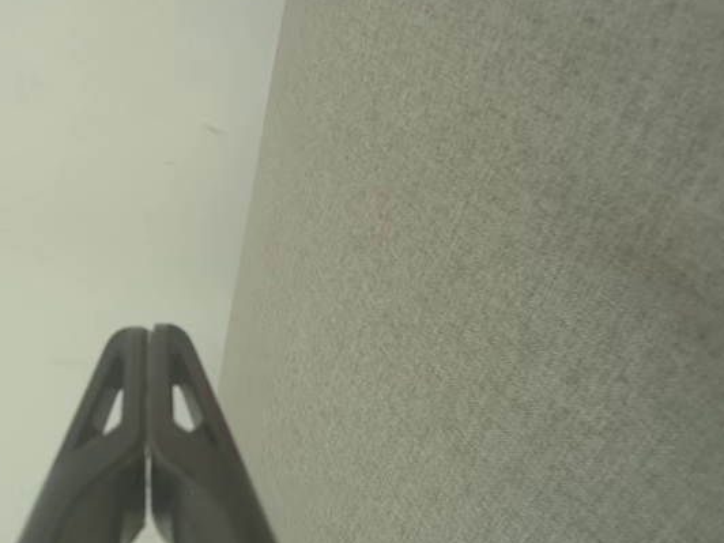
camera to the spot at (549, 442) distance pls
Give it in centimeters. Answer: 18 cm
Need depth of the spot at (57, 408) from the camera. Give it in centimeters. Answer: 60 cm
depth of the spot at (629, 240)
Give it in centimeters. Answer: 17 cm
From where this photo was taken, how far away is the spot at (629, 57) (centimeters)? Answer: 18 cm
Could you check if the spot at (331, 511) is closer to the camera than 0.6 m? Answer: yes
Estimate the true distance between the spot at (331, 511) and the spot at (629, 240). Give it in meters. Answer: 0.17 m
